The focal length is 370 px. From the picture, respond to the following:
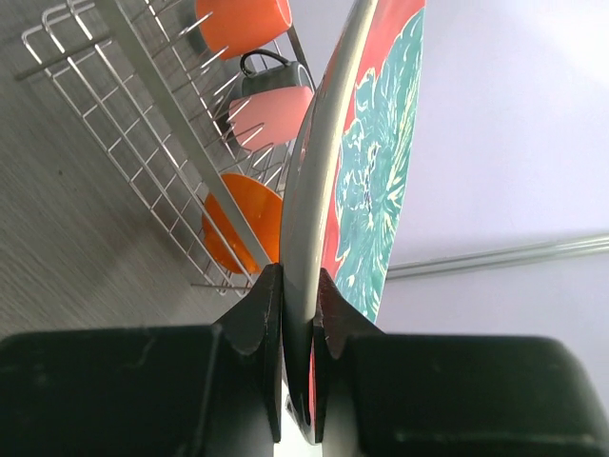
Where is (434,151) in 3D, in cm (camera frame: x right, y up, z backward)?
(25.9, 15.4, -75.1)

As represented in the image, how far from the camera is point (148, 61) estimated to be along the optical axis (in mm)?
221

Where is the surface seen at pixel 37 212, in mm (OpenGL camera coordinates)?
(-187, 11, -257)

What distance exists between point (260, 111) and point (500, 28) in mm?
441

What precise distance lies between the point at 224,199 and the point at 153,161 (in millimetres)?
137

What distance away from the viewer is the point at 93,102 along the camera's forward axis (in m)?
0.322

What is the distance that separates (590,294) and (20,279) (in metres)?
0.892

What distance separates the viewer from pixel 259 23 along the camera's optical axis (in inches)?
17.88

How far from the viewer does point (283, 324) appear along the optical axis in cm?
10.4

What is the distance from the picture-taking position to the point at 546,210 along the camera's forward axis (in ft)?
2.605

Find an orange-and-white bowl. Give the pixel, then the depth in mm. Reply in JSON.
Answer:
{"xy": [260, 207], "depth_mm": 335}

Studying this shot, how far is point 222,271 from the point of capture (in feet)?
1.363

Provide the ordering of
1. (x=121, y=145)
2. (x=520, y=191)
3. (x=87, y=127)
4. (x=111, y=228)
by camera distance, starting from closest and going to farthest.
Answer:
(x=87, y=127) → (x=111, y=228) → (x=121, y=145) → (x=520, y=191)

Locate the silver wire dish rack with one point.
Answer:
[144, 125]

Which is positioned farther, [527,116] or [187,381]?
[527,116]

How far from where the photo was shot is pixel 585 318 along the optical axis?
0.690 metres

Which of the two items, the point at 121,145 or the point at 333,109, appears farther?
the point at 121,145

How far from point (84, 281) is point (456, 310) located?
2.380 ft

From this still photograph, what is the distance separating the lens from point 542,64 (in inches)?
24.87
